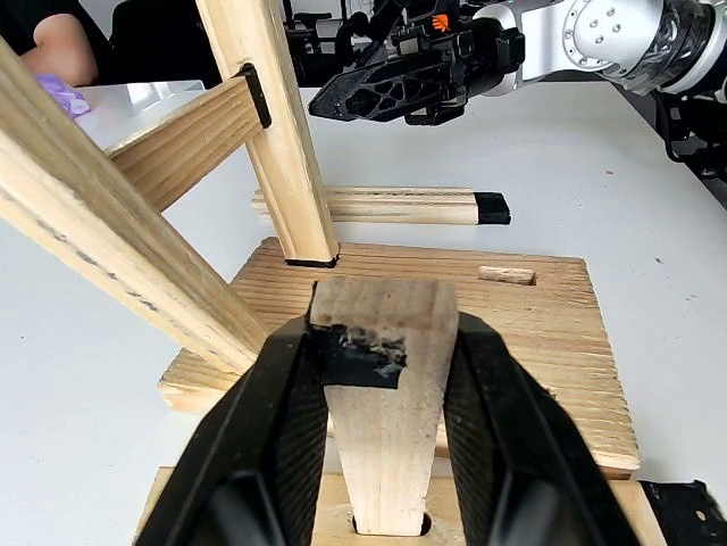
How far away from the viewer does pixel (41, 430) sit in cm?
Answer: 17.9 centimetres.
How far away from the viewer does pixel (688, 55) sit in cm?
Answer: 24.0 centimetres.
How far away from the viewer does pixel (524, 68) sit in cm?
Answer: 26.2 centimetres.
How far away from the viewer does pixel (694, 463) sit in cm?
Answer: 15.6 centimetres.
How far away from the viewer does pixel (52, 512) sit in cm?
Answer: 15.2 centimetres.
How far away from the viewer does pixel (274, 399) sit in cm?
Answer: 6.2 centimetres.
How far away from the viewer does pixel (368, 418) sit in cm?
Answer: 8.7 centimetres.
